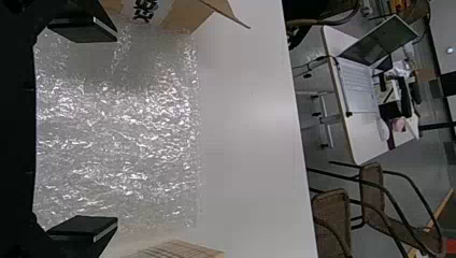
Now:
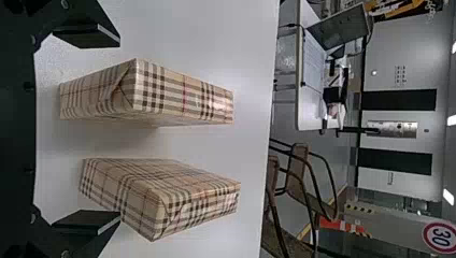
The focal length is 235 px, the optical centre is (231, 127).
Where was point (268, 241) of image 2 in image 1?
out of view
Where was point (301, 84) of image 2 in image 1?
[347, 114]
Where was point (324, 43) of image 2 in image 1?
[365, 59]
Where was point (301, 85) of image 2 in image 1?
[347, 115]
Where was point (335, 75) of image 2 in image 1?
[388, 90]
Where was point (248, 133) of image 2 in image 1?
[283, 217]
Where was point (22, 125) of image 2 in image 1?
on the gripper
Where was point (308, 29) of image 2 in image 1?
[340, 56]
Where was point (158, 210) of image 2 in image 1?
out of view
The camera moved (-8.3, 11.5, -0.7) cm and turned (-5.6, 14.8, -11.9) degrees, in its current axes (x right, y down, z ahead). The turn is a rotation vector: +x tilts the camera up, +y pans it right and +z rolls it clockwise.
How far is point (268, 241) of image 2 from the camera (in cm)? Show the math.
In image 1: out of view, so can't triangulate
Estimated depth ≈ 122.1 cm
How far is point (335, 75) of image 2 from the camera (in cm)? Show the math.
In image 1: (388, 90)
Lens distortion: small
Without the rotation = (388, 90) rotated by (5.6, -14.8, 11.9) degrees = (319, 96)
Parallax in y = 96 - 75 = 21 px
Pixels from centre = 96 - 127 = -31 px
Depth = (focal length · move down - pixels from centre · move ahead) / parallax = (235 · 11.5 - (-31) · (-0.7)) / 21 = (2702.5 - 21.7) / 21 = 2680.8 / 21 = 127.7 cm
